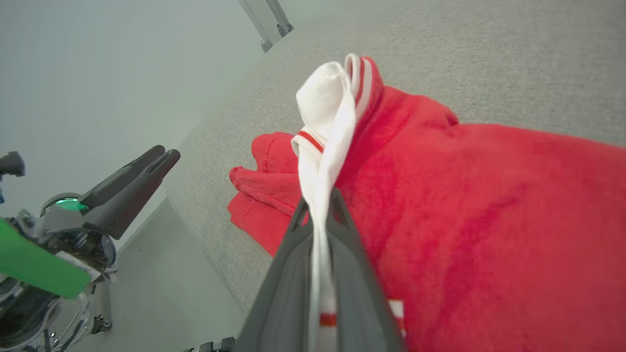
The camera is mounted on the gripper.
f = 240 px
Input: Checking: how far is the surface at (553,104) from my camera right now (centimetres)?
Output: 15.4 cm
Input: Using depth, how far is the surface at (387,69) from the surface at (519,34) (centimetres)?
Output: 11.8 cm
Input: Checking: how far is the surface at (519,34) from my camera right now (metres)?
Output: 0.201 m
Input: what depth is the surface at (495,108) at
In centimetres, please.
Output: 17.4 cm
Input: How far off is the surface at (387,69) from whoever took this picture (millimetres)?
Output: 264 mm
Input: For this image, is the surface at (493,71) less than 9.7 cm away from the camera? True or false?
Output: false
